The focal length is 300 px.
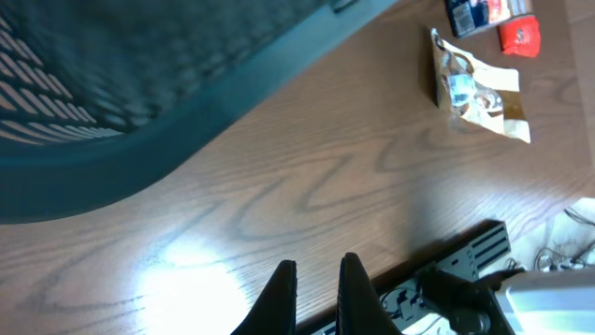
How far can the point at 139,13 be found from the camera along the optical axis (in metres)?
0.318

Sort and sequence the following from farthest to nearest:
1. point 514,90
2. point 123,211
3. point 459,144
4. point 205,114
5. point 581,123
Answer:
1. point 581,123
2. point 514,90
3. point 459,144
4. point 123,211
5. point 205,114

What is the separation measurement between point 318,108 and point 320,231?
0.174 meters

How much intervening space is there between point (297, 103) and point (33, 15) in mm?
285

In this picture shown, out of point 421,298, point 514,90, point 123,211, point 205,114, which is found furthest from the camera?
point 514,90

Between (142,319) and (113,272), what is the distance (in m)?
0.064

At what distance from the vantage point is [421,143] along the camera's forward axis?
497mm

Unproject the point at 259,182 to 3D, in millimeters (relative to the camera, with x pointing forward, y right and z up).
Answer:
(396, -49, -19)

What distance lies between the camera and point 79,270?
0.323 m

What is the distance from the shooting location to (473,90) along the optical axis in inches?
18.48

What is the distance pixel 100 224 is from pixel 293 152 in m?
0.239

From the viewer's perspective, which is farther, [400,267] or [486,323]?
[400,267]

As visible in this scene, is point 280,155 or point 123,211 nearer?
point 123,211

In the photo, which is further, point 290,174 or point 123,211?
point 290,174

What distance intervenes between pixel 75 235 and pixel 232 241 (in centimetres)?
16.8

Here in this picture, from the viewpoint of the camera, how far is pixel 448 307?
396 mm

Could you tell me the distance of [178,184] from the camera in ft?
1.179

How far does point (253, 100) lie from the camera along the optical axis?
10.8cm

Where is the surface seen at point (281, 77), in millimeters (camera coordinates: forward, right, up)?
(112, -6, 33)

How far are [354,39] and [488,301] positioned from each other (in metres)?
0.385

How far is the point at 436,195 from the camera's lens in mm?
510

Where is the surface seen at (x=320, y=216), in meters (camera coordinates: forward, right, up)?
(0.428, 0.032, -0.069)

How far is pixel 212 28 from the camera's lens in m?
0.346
